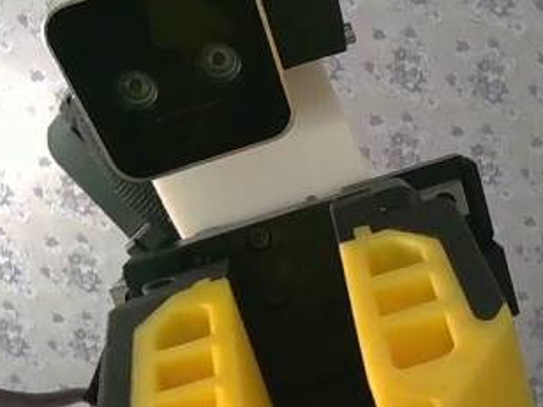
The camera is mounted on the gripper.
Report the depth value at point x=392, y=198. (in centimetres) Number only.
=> 15.6
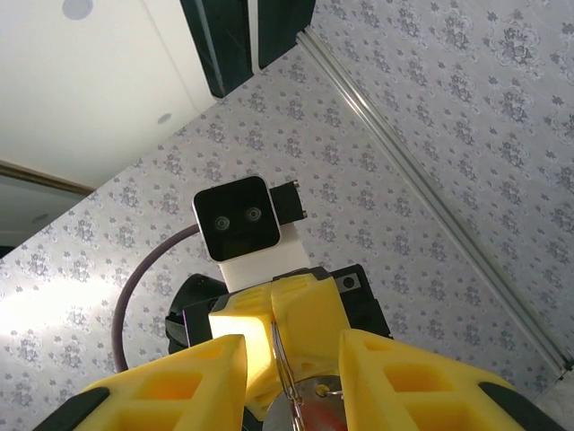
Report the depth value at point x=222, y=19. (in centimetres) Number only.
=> 271.7
